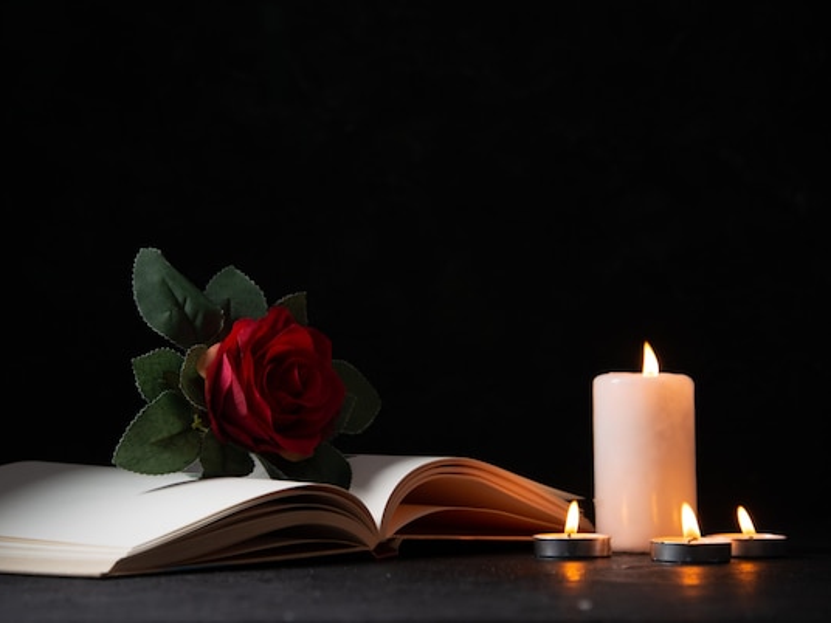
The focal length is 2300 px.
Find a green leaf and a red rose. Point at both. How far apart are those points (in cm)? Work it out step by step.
Green leaf: at (172, 301), depth: about 118.9 cm
Red rose: at (273, 386), depth: about 116.1 cm
Difference in the image plane: about 6.8 cm
Depth difference = 118.9 - 116.1 = 2.8 cm
Straight-line distance = sqrt(difference in the image plane^2 + depth difference^2) = sqrt(6.8^2 + 2.8^2) = 7.4 cm
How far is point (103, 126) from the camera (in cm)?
149.2
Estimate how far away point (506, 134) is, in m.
1.50
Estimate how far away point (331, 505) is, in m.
1.11
